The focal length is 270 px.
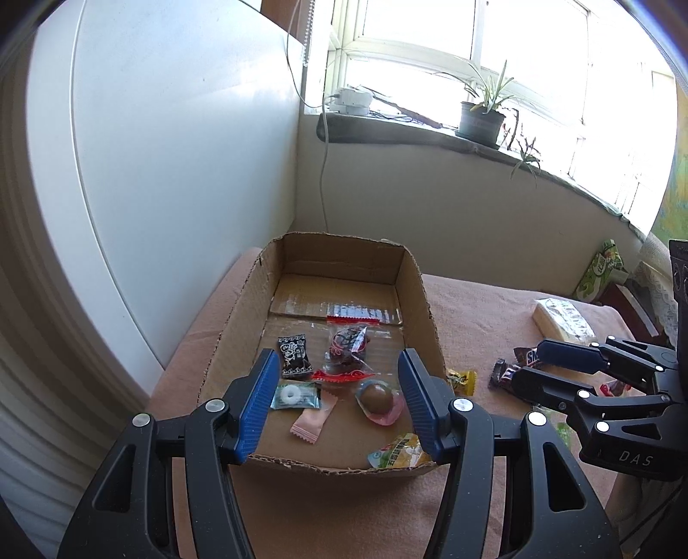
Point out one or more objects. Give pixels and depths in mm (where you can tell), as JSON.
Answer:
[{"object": "potted plant", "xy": [480, 118], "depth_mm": 558}, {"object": "green packet", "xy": [600, 271]}, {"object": "green mint", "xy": [296, 396], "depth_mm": 209}, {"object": "pink sachet", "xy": [313, 424], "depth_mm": 194}, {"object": "open cardboard box", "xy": [420, 298], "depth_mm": 261}, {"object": "brown ball candy", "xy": [379, 398], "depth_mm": 207}]

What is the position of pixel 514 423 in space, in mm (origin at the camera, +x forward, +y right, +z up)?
(65, 58, -46)

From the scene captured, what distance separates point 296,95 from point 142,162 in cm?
51.6

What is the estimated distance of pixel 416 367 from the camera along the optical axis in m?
0.099

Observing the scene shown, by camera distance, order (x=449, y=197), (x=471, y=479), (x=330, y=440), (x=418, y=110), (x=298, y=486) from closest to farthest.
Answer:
(x=471, y=479) → (x=298, y=486) → (x=330, y=440) → (x=449, y=197) → (x=418, y=110)

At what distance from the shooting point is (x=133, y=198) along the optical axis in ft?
0.517

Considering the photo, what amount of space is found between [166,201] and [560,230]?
1061 millimetres

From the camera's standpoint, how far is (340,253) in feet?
1.114

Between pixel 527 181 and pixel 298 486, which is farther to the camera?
pixel 527 181

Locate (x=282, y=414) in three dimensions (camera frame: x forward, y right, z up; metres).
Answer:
(0.201, -0.048, -0.109)

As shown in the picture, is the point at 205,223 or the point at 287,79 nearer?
the point at 205,223

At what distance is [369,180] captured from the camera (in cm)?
67.6

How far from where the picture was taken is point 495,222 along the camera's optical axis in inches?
27.57

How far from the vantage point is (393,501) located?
151mm

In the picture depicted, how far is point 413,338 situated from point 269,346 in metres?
0.147

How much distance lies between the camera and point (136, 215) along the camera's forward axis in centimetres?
16.6

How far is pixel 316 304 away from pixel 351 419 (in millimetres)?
144

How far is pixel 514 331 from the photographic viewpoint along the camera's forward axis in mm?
310
